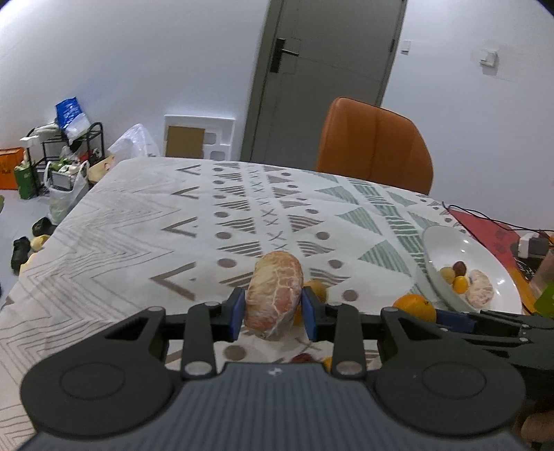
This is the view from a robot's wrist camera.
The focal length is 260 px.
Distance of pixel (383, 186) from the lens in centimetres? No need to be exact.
Approximately 54 cm
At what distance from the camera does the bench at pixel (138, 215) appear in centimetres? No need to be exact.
Approximately 29 cm
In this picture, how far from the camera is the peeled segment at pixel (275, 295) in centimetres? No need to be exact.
Approximately 13 cm
